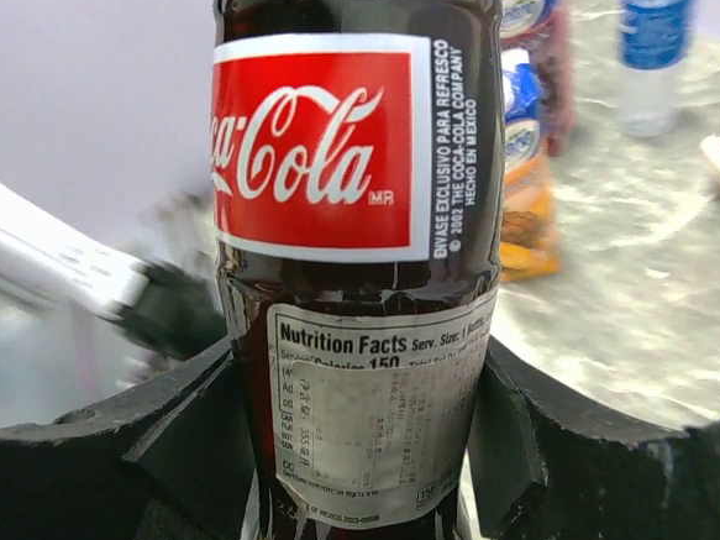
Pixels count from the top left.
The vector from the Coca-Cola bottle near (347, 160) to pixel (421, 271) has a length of 22 millimetres.
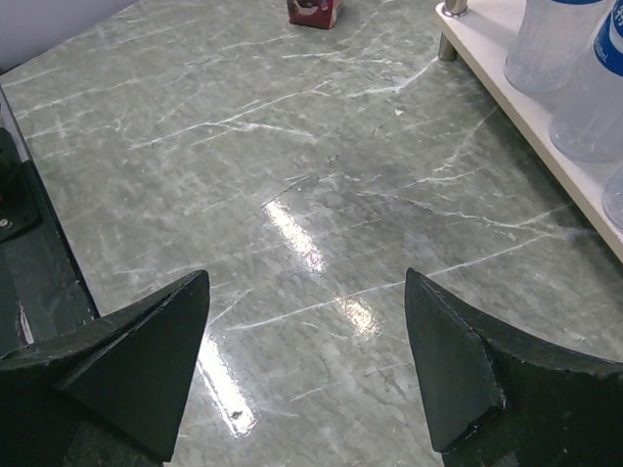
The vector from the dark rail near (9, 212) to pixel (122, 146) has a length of 156 millimetres.
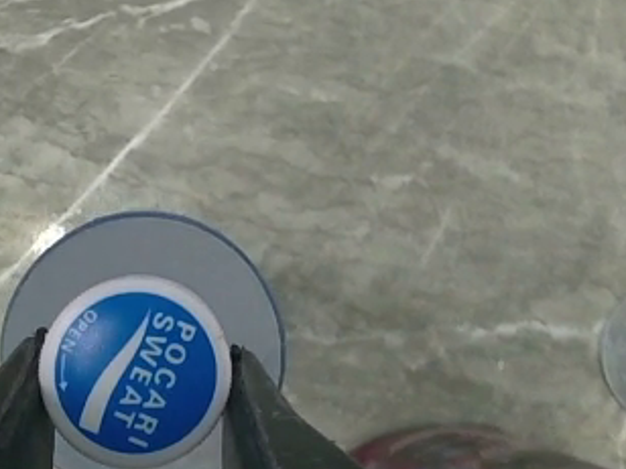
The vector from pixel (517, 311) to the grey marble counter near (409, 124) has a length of 91 millimetres.
